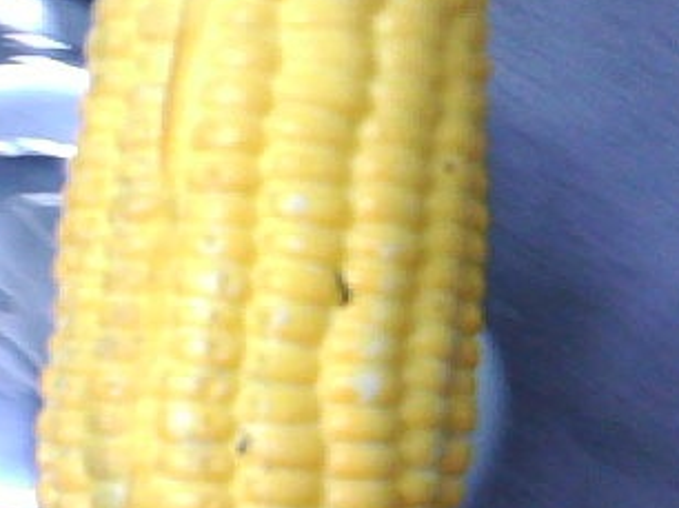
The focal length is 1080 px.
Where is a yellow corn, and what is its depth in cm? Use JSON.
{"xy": [267, 307], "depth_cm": 9.6}
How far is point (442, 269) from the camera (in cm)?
10.2
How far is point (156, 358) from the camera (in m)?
0.100
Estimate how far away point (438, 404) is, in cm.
10.1
